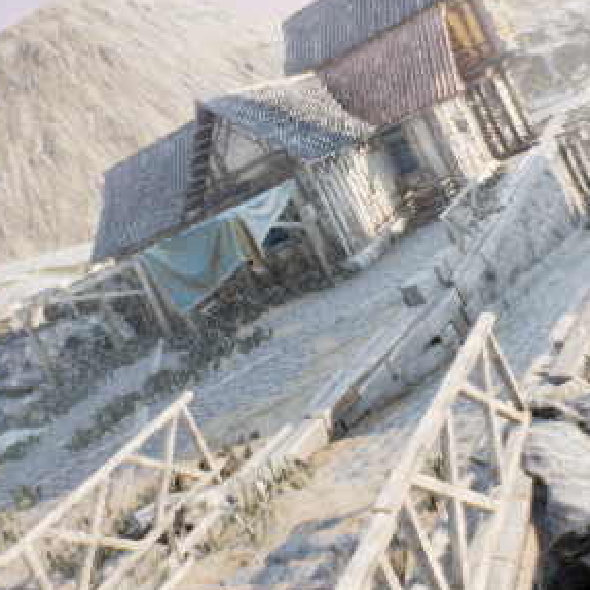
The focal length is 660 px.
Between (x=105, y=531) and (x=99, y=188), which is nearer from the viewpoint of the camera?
(x=105, y=531)

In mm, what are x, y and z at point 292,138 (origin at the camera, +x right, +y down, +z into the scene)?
(-53, -4601, 18495)

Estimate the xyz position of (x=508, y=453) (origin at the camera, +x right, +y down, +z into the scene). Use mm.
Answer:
(1886, 1319, 6133)

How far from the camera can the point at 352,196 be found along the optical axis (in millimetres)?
20043

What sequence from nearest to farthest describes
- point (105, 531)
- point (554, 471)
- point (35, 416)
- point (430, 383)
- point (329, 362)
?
point (554, 471) → point (105, 531) → point (430, 383) → point (329, 362) → point (35, 416)

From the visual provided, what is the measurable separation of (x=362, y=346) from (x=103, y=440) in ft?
20.2

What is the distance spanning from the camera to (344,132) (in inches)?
807

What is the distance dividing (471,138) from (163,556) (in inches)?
763

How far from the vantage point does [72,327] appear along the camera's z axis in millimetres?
26311

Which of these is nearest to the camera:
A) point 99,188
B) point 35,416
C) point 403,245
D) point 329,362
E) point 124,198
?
point 329,362

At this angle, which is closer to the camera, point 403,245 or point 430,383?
point 430,383

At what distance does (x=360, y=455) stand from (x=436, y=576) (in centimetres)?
413

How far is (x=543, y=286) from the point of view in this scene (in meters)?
16.0

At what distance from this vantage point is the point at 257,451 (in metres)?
9.79

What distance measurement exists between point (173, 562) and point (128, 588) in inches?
20.7

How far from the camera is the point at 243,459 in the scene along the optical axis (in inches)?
395

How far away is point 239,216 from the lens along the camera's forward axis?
52.6ft

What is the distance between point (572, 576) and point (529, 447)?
1018mm

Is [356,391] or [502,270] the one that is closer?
[356,391]

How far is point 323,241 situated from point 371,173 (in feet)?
12.7

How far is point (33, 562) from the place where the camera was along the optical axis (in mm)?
6982

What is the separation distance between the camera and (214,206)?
803 inches

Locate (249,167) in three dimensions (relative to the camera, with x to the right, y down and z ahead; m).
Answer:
(-1.37, -3.98, 19.62)
